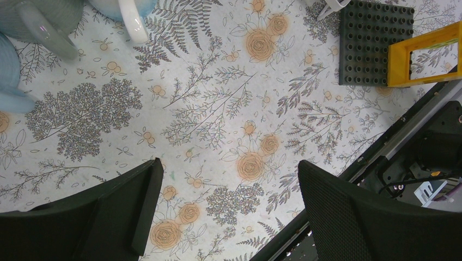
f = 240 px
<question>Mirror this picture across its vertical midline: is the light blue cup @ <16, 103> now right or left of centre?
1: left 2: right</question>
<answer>2</answer>
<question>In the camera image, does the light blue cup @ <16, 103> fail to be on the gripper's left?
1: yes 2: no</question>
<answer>2</answer>
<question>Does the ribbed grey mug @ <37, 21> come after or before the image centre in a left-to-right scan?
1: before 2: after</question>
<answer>1</answer>
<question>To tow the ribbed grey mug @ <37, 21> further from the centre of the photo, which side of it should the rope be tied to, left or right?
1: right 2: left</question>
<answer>2</answer>
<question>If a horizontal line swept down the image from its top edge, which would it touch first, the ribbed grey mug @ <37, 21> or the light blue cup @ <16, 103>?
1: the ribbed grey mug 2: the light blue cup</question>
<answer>1</answer>
